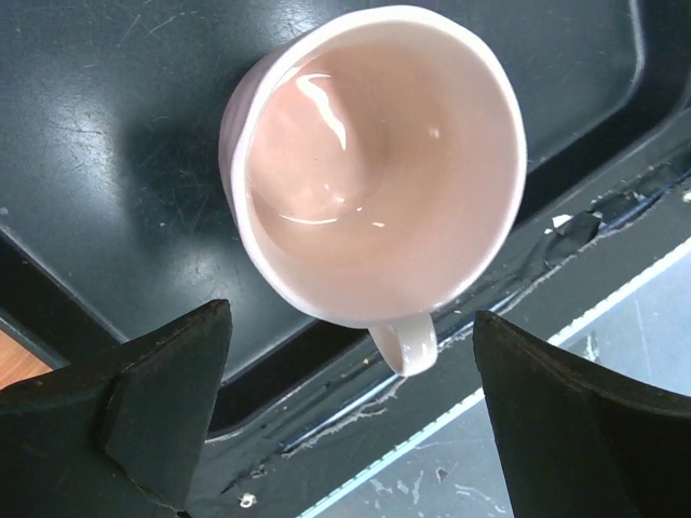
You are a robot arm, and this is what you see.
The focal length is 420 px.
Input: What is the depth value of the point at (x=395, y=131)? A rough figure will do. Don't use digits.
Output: Eighteen centimetres.
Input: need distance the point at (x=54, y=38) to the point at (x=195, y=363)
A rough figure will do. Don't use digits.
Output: Thirteen centimetres.
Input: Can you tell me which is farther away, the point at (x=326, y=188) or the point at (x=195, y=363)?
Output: The point at (x=326, y=188).
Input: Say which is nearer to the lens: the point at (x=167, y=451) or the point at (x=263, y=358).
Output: The point at (x=167, y=451).
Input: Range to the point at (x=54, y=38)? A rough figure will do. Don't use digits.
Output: Fifteen centimetres.
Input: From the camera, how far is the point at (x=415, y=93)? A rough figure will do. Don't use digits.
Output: Fifteen centimetres.
